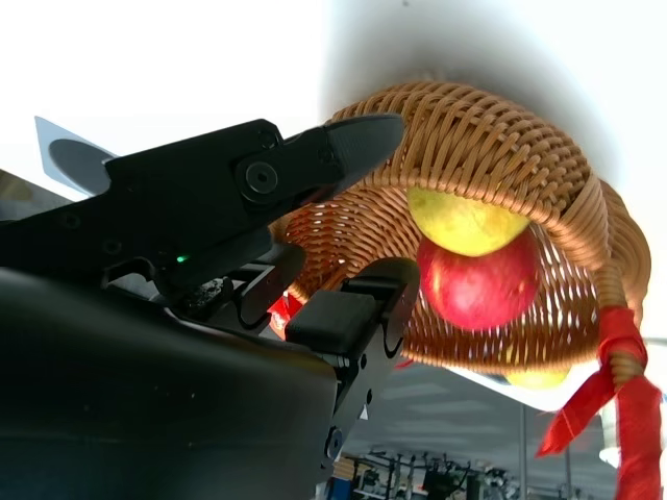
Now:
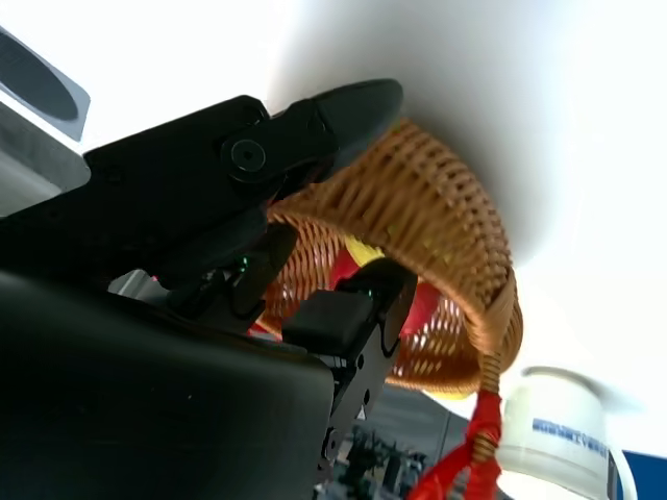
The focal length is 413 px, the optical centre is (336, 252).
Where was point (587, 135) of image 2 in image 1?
[629, 111]
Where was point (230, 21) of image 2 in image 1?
[292, 89]
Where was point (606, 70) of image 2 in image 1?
[637, 53]
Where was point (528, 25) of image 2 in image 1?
[560, 33]
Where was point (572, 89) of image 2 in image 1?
[609, 75]
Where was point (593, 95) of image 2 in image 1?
[629, 76]
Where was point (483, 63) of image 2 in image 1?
[523, 73]
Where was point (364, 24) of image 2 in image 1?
[413, 65]
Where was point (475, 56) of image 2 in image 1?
[516, 69]
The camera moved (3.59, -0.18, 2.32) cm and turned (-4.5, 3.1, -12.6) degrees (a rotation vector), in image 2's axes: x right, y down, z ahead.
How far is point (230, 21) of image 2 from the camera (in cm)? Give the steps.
In image 1: (292, 89)
Lens distortion: small
Corrected for the turn = (292, 89) rotated by (4.5, -3.1, 12.6) degrees = (309, 41)
Disparity in x = 309 − 230 = 79 px
Pixels from centre = 309 − 336 = -27 px
Depth = (focal length × move right − pixels from centre × move ahead) / disparity = (413 × 3.59 − (-27) × 2.32) / 79 = (1482.67 − (-62.64)) / 79 = 1545.31 / 79 = 19.6 cm
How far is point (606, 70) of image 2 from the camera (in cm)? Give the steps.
In image 1: (637, 53)
Lens distortion: small
Corrected for the turn = (637, 53) rotated by (4.5, -3.1, 12.6) degrees = (653, 90)
Disparity in x = 653 − 606 = 47 px
Pixels from centre = 653 − 336 = 317 px
Depth = (focal length × move right − pixels from centre × move ahead) / disparity = (413 × 3.59 − 317 × 2.32) / 47 = (1482.67 − 735.44) / 47 = 747.23 / 47 = 15.9 cm
